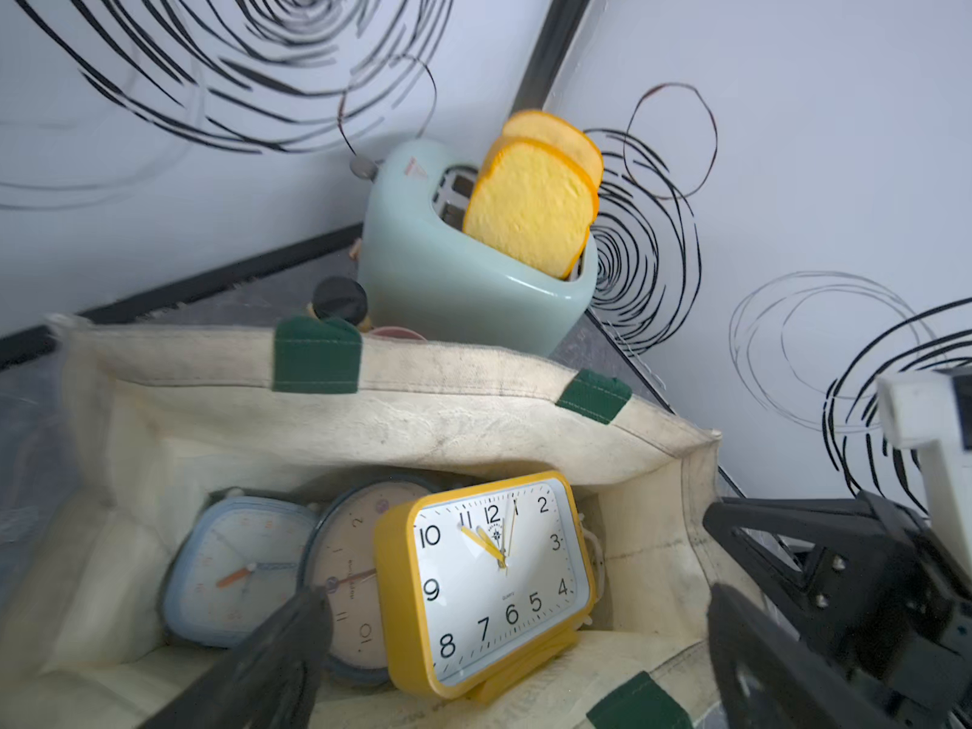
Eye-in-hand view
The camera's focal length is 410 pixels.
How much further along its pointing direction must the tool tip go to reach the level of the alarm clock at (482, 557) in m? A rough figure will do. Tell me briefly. The alarm clock at (482, 557) is 0.12 m ahead.
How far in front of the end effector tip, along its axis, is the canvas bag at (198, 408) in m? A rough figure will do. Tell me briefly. 0.11 m from the fingertips.
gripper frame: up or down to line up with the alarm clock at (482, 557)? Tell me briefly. The gripper should go down.
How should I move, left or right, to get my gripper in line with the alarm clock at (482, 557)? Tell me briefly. Pretty sure it's left.
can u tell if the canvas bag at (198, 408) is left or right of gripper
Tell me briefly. left
